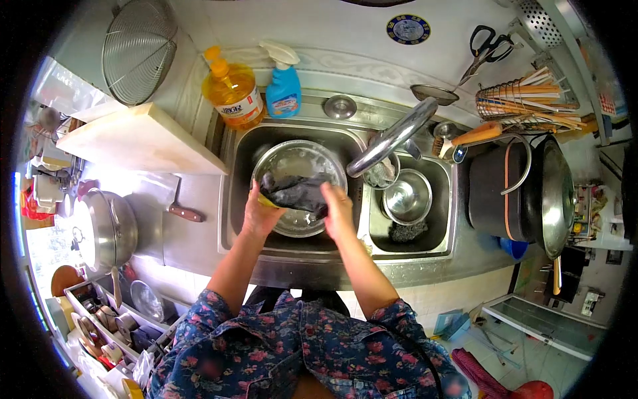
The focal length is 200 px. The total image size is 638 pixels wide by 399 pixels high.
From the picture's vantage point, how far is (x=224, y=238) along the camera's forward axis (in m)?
0.510

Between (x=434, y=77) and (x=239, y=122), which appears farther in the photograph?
(x=239, y=122)

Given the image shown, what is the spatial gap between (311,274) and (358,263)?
0.216 metres

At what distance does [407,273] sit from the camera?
570 mm

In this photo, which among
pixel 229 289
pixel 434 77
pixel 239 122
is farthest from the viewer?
pixel 239 122

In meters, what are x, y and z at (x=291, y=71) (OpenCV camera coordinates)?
(-0.072, -0.246, 0.355)

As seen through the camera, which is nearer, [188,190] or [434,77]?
[434,77]

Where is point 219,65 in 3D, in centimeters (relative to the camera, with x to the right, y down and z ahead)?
(-20.6, -24.4, 29.3)

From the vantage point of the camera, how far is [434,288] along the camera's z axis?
1408 mm

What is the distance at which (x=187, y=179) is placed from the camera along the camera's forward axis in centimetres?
49.6

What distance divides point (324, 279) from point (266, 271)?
6.96 inches

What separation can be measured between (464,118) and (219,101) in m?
0.718

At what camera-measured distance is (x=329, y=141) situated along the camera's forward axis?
32.56 inches

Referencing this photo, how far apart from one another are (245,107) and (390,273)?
1.954 feet

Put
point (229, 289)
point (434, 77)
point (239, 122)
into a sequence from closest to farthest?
1. point (229, 289)
2. point (434, 77)
3. point (239, 122)

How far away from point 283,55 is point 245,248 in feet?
1.253

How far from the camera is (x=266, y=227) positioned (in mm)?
447

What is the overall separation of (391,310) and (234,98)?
22.46 inches

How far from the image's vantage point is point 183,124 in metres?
0.334

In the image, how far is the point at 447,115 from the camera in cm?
52.6

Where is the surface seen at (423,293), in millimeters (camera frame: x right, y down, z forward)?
(802, 837, 1422)

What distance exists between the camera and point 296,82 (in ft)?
1.320
